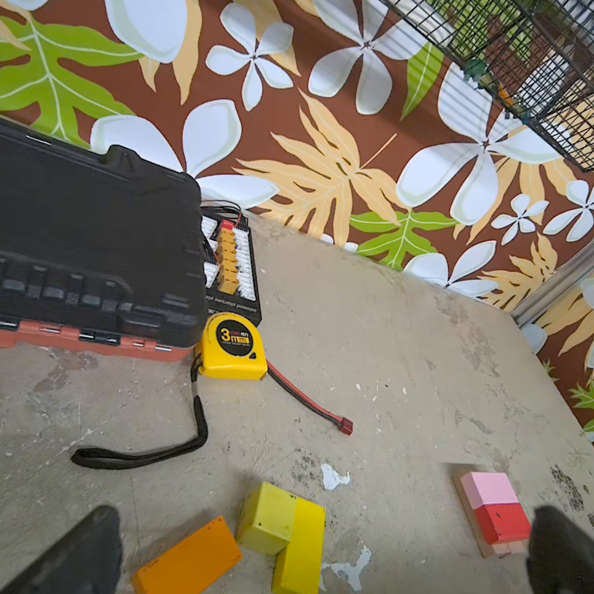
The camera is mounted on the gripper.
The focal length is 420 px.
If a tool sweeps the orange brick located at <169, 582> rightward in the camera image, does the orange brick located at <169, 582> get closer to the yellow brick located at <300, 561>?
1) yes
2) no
1)
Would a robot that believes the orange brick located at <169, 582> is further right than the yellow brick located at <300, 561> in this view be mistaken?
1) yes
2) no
1)
